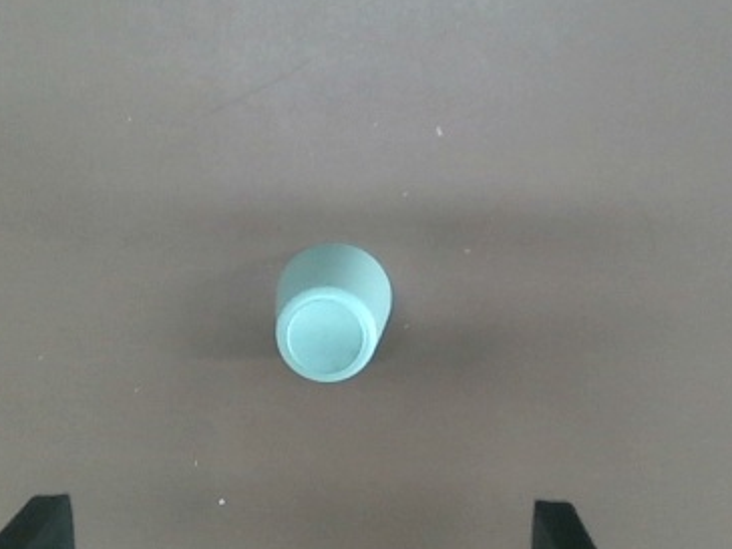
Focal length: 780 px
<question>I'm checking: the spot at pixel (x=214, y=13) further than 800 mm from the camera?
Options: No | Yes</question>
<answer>No</answer>
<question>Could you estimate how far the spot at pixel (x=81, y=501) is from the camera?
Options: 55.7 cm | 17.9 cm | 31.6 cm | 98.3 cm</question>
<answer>55.7 cm</answer>
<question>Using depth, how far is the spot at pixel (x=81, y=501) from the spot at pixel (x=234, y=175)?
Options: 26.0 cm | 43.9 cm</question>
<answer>26.0 cm</answer>
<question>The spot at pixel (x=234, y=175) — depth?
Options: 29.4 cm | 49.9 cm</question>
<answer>49.9 cm</answer>
